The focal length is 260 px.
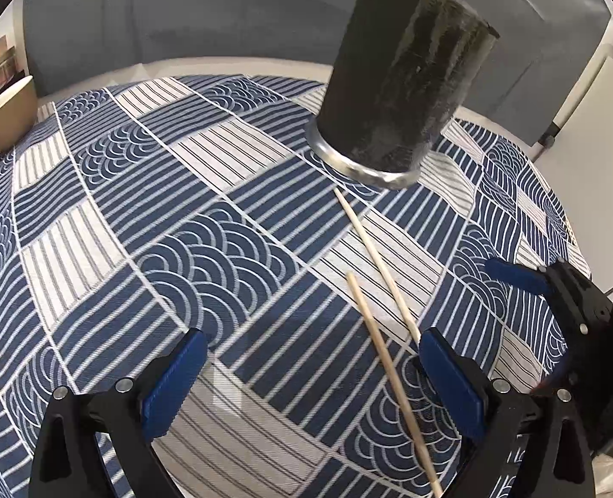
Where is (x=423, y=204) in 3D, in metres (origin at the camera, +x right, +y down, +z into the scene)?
(0.102, -0.039, 0.212)

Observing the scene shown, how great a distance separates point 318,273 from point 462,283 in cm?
11.6

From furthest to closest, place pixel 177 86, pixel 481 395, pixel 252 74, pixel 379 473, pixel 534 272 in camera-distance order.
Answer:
1. pixel 252 74
2. pixel 177 86
3. pixel 534 272
4. pixel 379 473
5. pixel 481 395

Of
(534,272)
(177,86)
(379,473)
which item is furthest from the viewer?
(177,86)

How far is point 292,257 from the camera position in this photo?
156 mm

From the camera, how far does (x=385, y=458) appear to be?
10.2 cm

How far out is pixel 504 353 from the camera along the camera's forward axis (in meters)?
0.15

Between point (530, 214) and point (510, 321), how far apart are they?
8.93 inches

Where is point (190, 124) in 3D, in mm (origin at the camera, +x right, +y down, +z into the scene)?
(-106, -114, 204)

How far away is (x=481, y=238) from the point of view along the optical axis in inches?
8.34

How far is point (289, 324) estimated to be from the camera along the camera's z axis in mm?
134

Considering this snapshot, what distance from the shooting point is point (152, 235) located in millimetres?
141

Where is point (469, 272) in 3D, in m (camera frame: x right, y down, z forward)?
(0.132, 0.019, 0.185)

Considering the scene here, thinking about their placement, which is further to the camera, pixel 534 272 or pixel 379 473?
pixel 534 272

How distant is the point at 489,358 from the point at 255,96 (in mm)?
327

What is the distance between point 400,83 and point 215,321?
0.600 ft

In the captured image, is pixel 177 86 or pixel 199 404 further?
pixel 177 86

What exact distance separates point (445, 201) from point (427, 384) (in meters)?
0.17

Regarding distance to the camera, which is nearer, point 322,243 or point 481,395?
point 481,395

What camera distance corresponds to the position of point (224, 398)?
10.6cm

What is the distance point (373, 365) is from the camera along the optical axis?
0.13 metres

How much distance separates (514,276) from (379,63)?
0.590 feet

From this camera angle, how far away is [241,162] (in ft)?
0.62
